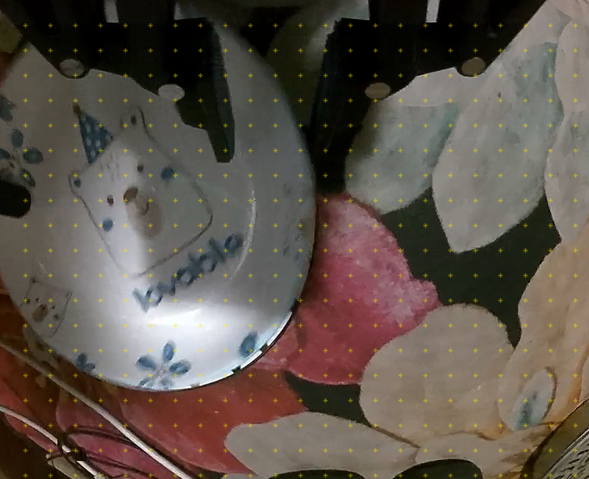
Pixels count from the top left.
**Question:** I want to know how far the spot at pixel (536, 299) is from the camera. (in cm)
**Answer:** 16.3cm

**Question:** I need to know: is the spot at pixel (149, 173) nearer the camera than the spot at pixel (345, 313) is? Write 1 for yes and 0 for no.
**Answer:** 1

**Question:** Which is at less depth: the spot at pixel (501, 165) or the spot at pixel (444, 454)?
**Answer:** The spot at pixel (501, 165)

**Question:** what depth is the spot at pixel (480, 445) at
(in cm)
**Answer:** 20.0cm

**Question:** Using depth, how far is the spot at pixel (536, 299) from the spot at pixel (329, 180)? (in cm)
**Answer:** 15.2cm

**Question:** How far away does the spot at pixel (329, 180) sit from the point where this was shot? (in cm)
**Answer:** 15.5cm

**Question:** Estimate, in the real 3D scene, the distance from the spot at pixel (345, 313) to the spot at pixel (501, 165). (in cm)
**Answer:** 11.7cm

